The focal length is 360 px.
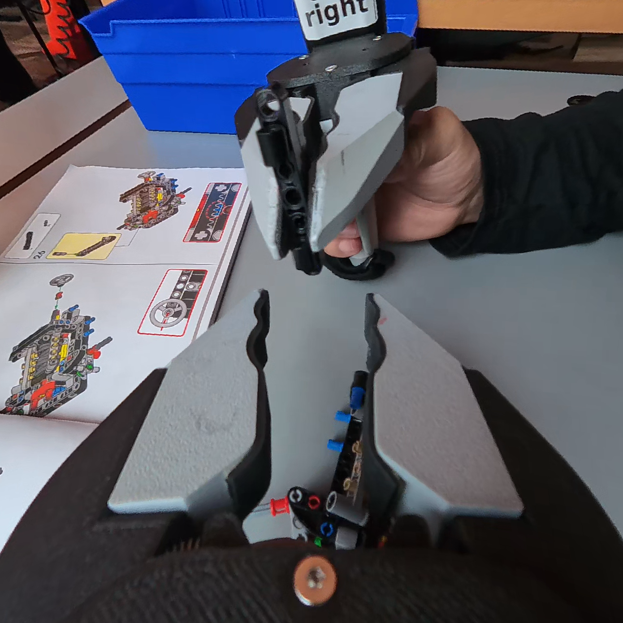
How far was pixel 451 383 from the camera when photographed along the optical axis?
8.8 cm

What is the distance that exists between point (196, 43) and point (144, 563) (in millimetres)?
400

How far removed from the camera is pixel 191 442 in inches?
2.89

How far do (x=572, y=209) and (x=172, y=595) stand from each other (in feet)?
0.95

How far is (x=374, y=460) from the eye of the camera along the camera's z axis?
70mm

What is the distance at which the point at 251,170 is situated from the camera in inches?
5.29

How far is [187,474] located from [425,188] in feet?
0.66

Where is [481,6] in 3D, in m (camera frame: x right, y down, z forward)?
(0.191, -0.339, 0.417)

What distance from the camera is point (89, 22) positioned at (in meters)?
0.35

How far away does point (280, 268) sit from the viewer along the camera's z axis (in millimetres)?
269

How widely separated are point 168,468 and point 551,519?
0.225ft

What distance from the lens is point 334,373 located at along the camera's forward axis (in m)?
0.21

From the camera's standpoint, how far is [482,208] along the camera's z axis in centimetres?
24.2

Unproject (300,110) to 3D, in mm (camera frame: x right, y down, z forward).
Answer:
(-4, -83, 154)

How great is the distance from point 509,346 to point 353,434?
10.9 cm

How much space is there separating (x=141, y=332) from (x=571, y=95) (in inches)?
19.11

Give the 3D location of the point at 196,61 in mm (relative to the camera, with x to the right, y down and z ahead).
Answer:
(-106, -230, 349)

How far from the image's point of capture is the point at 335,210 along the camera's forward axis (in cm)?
10.9
